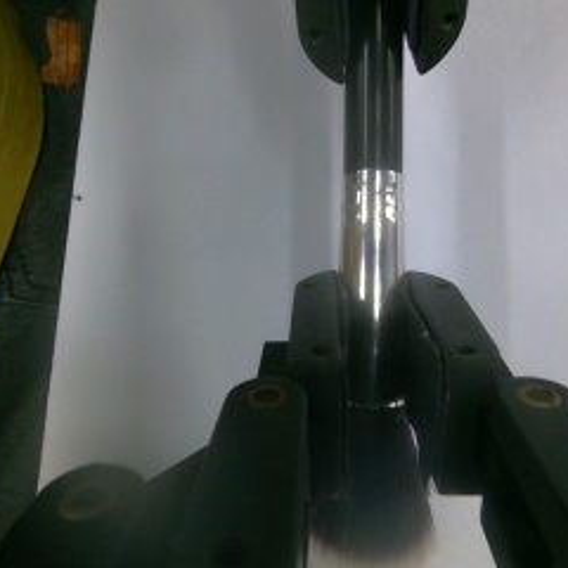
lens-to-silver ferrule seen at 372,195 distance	3.4 inches.
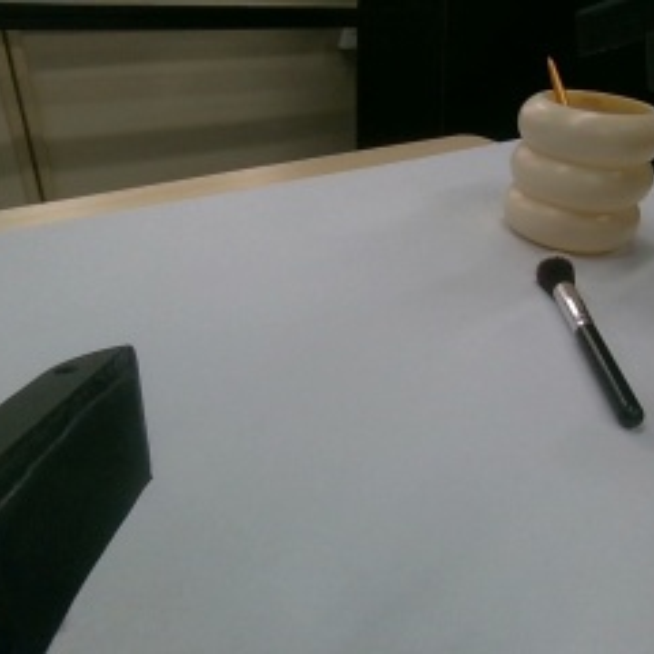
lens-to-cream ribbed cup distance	15.2 inches.
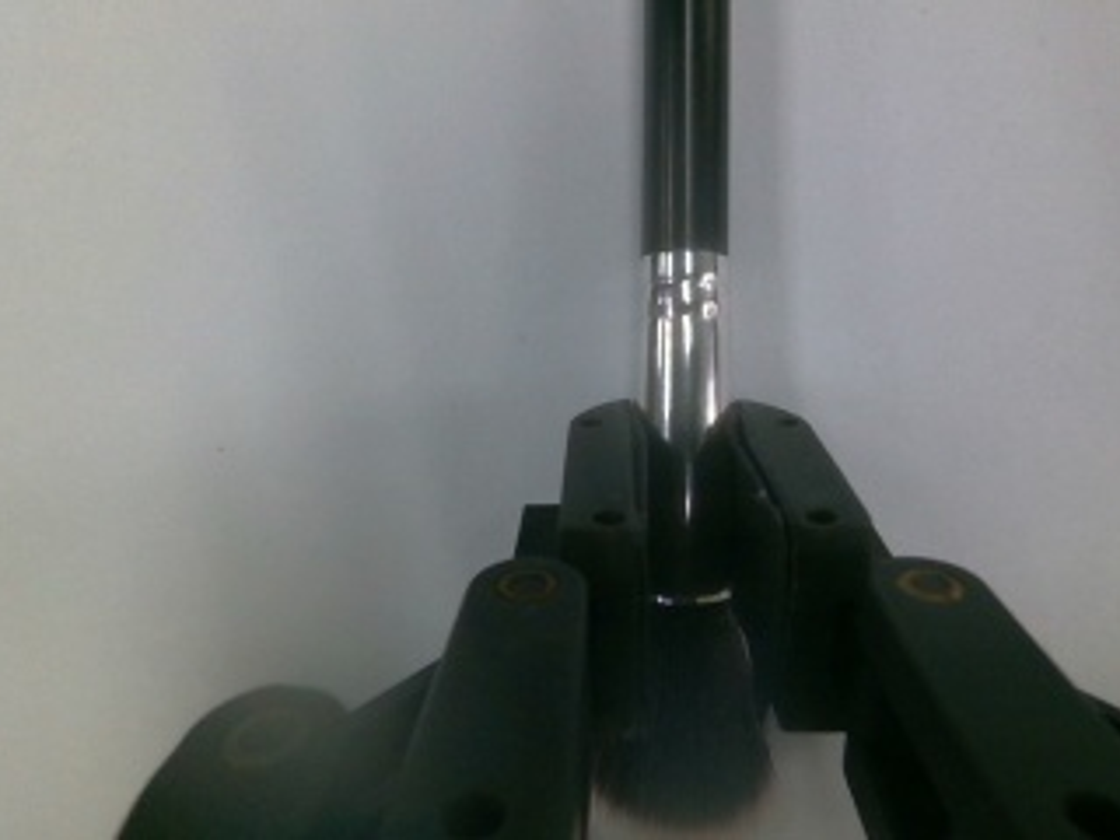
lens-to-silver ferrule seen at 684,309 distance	3.4 inches.
